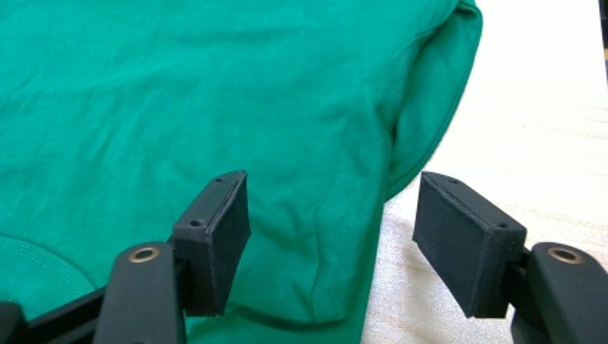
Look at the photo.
1. Range to point (157, 60)?
A) 18.0 cm
B) 35.0 cm
A)
2. For the cloth near (178, 92) and point (95, 267), whose distance to the camera is larger?
A) the cloth near (178, 92)
B) point (95, 267)
A)
3. Which has the lower depth value, point (514, 188) or point (486, 79)?
A) point (486, 79)
B) point (514, 188)
B)
4. Give me the depth of point (422, 95).
A) 4.9 cm
B) 8.5 cm
C) 25.6 cm
D) 14.7 cm
D)
5. Would you say point (442, 313) lies more than 17 cm from where the camera is?
A) No
B) Yes
A)
6. Point (151, 42) is how far from the camera?
A) 18.7 cm
B) 30.3 cm
A)
7. Now find how far point (151, 42) is from the cloth near (178, 92).
A) 7.7 cm
B) 4.8 cm
B)
